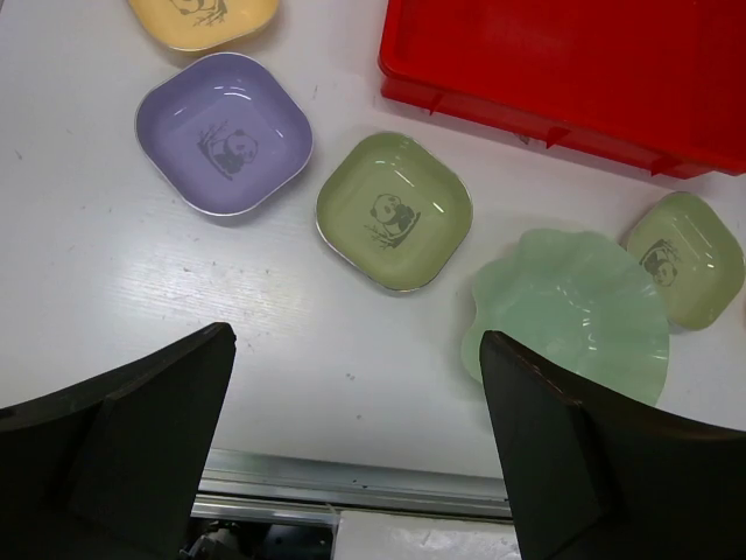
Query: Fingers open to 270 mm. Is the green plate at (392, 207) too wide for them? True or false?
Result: false
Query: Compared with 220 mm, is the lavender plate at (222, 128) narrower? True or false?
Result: true
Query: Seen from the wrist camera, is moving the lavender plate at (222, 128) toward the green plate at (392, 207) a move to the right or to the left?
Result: right
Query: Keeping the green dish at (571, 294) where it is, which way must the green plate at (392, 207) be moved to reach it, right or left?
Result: right
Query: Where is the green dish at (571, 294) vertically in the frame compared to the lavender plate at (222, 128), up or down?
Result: down
